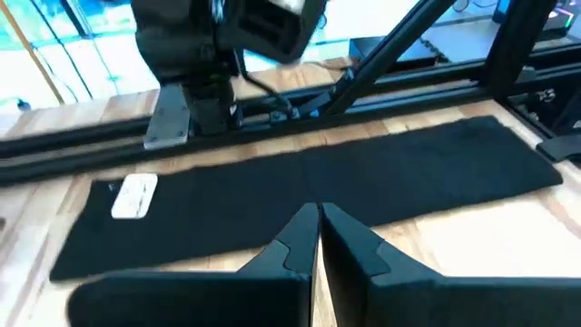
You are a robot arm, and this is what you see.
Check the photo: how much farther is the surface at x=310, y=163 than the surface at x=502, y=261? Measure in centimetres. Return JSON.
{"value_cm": 10.0}
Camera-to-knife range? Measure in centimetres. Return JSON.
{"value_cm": null}
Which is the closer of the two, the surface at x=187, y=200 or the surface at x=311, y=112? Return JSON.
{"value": "surface at x=187, y=200"}
